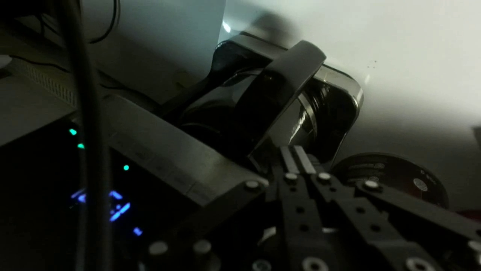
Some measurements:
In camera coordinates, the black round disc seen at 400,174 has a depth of 13.4 inches.
